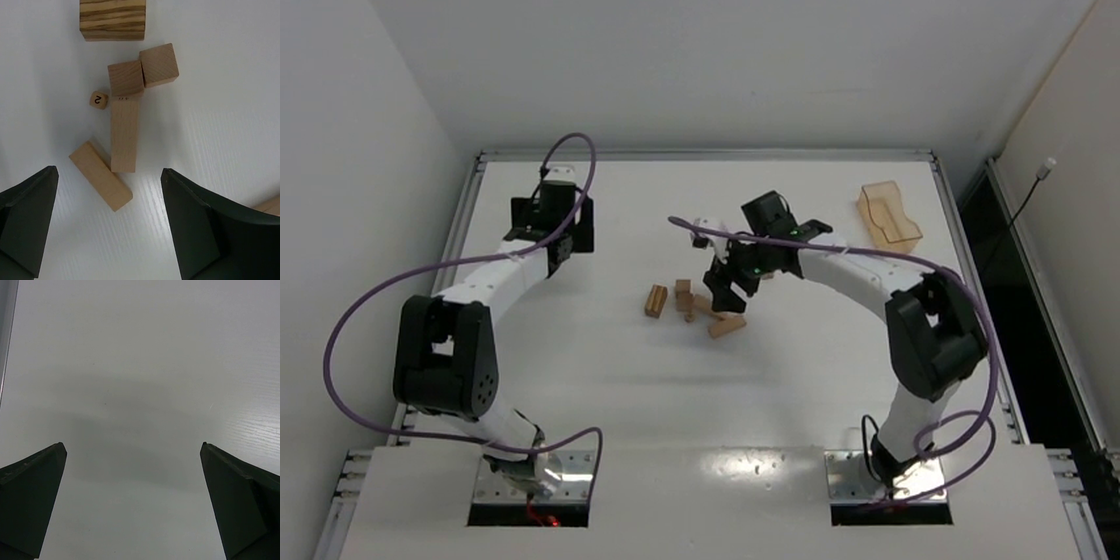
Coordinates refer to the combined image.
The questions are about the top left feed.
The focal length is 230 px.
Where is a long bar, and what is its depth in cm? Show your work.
Location: (125, 134)
Opposite edges: (111, 134), (137, 134)
Size in the image = 137 - 111 = 26 px
Actual size ~ 2.4 cm
Depth = focal length * actual size / size in the image = 230 * 2.4 / 26 = 21.2 cm
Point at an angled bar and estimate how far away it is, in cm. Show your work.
Location: (99, 175)
Opposite edges: (78, 149), (124, 204)
Size in the image = sqrt((124 - 78)**2 + (204 - 149)**2) = 72 px
Actual size ~ 7.2 cm
Depth = focal length * actual size / size in the image = 230 * 7.2 / 72 = 23.0 cm
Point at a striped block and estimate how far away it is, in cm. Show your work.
Location: (111, 20)
Opposite edges: (79, 20), (145, 20)
Size in the image = 145 - 79 = 66 px
Actual size ~ 5.8 cm
Depth = focal length * actual size / size in the image = 230 * 5.8 / 66 = 20.2 cm
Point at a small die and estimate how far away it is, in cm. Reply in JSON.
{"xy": [99, 99], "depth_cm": 22.2}
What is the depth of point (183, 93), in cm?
22.9
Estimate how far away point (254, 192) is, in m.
0.230
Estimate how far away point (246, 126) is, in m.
0.226
